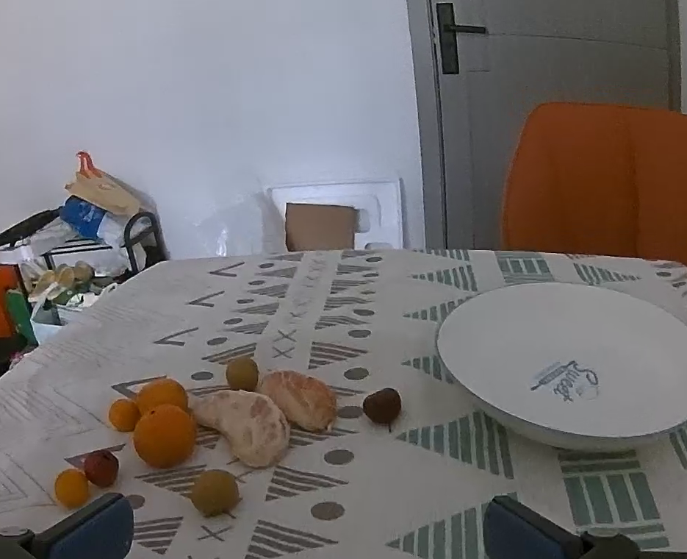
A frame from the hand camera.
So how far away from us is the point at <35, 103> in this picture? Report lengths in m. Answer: approx. 1.924 m
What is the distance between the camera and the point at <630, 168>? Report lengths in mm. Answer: approx. 796 mm
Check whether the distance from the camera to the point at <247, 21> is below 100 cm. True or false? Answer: false
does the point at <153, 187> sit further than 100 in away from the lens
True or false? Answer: false
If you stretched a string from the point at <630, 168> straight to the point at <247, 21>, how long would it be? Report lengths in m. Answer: approx. 1.365 m
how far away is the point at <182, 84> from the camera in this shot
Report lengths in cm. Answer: approx. 181.6 cm
